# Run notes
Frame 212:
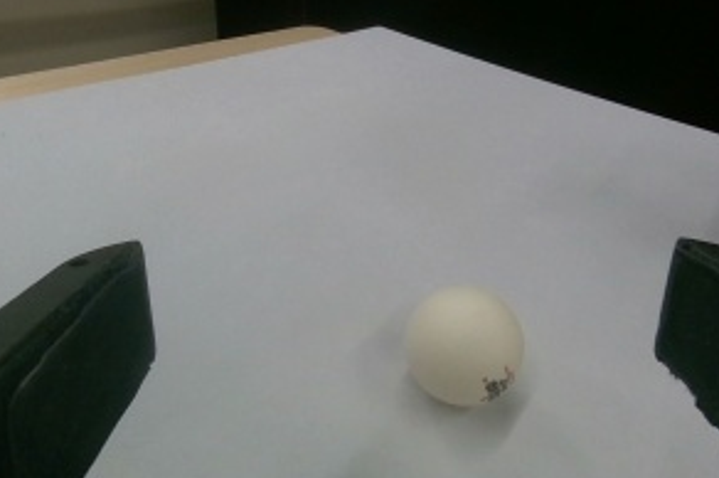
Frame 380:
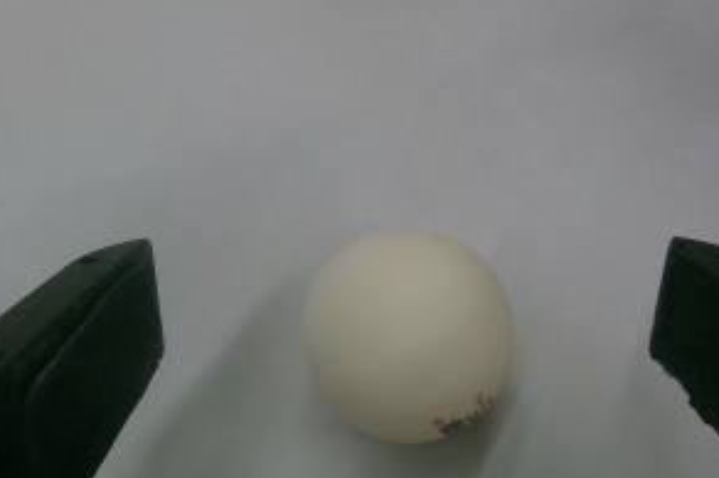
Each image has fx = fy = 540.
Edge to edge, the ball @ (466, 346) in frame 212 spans 3.8cm.
